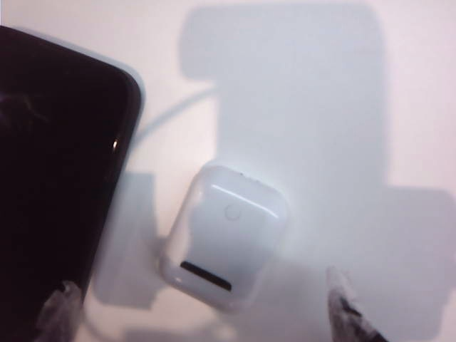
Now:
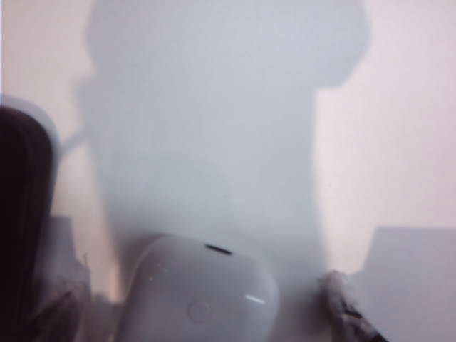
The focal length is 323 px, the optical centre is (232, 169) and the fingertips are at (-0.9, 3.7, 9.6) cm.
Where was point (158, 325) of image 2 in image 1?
[202, 220]
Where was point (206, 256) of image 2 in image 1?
[241, 179]
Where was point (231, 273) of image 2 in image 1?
[257, 192]
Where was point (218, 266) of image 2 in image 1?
[248, 186]
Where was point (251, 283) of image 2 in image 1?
[270, 201]
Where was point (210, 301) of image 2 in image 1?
[240, 207]
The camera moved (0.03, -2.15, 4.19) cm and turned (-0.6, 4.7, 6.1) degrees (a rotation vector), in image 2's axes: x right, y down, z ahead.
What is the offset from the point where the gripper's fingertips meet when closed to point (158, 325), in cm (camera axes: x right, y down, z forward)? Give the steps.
Same point in image 1: (202, 220)
Lens distortion: small
Corrected for the turn = (202, 220) rotated by (0.6, -4.7, -6.1) degrees = (181, 221)
Shift in y = 221 − 325 = -104 px
Pixels from centre = 221 − 169 = 52 px
Depth = (focal length × move down − pixels from centre × move ahead) / shift = (323 × (-2.15) − 52 × 4.19) / (-104) = (-694.45 − 217.88) / (-104) = -912.33 / (-104) = 8.8 cm
Right of the camera = (x − centre x) × depth / focal length = (158 − 232) × 8.8 / 323 = -2.0 cm
Down from the camera = (y − centre y) × depth / focal length = (325 − 169) × 8.8 / 323 = 4.3 cm
From the fingertips = (right, down, depth) − fingertips = (-2.0, 4.3, 8.8) − (-0.9, 3.7, 9.6) = (-1.1, 0.6, -0.8) cm
Between the fingers? yes
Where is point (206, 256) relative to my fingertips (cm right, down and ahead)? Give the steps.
Same point in image 1: (241, 179)
Lens distortion: small
Corrected for the turn = (241, 179) rotated by (0.6, -4.7, -6.1) degrees = (215, 176)
Shift in y = 176 − 256 = -80 px
Pixels from centre = 176 − 169 = 7 px
Depth = (focal length × move down − pixels from centre × move ahead) / shift = (323 × (-2.15) − 7 × 4.19) / (-80) = (-694.45 − 29.33) / (-80) = -723.78 / (-80) = 9.0 cm
Right of the camera = (x − centre x) × depth / focal length = (206 − 232) × 9.0 / 323 = -0.7 cm
Down from the camera = (y − centre y) × depth / focal length = (256 − 169) × 9.0 / 323 = 2.4 cm
From the fingertips = (right, down, depth) − fingertips = (-0.7, 2.4, 9.0) − (-0.9, 3.7, 9.6) = (0.2, -1.3, -0.6) cm
Between the fingers? maybe
